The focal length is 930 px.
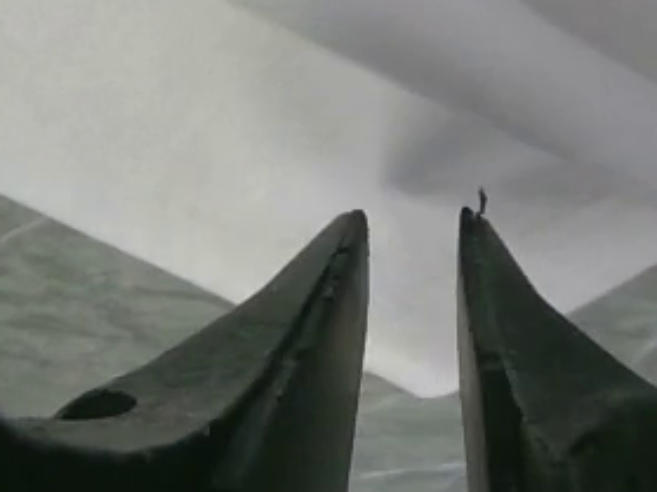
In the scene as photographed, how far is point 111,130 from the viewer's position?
15.7cm

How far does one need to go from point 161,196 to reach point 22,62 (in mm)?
37

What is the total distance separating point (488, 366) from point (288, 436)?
21 millimetres

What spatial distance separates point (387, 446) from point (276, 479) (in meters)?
0.176

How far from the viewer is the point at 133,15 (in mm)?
135

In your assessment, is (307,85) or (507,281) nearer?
(507,281)

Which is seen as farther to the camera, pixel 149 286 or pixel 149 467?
pixel 149 286

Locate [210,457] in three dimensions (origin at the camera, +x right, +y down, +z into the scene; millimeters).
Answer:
(-8, 15, 69)

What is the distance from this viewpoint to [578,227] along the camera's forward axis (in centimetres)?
17.4

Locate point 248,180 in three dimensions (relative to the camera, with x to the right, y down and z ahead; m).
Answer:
(-0.014, -0.012, 0.166)

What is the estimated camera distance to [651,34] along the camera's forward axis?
0.133m

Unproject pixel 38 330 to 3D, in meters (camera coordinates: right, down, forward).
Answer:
(-0.062, 0.017, 0.213)

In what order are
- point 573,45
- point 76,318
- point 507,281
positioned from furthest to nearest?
point 76,318 > point 573,45 > point 507,281

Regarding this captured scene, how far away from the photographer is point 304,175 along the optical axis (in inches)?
6.47

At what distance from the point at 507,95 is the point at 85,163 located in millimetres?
73

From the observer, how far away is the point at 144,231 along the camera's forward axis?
18.1 centimetres

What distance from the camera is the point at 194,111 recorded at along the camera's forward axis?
0.498 ft

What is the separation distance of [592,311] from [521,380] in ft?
0.411

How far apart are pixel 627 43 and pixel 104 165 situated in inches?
3.55

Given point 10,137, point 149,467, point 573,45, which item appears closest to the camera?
point 149,467

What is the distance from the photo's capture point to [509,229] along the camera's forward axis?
0.176 metres

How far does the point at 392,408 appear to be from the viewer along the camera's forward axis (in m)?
0.244

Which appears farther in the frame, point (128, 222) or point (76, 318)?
point (76, 318)
